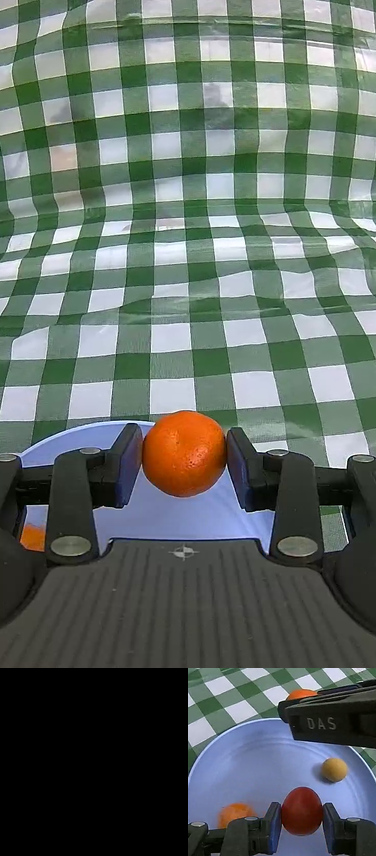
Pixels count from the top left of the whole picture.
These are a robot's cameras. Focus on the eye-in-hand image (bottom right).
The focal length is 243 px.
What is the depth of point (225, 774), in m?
0.242
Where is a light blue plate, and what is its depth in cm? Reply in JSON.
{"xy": [251, 760], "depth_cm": 26.0}
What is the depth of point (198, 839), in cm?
7.9
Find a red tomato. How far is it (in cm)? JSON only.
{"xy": [302, 811], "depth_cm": 13.6}
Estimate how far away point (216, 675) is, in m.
0.323
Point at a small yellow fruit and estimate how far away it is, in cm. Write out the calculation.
Location: (335, 769)
Endpoints: (321, 770), (347, 770)
Span in the image = 347 - 321 = 26 px
Physical span ~ 2.9 cm
Distance from the camera = focal length * physical span / span in the image = 243 * 2.9 / 26 = 27.1 cm
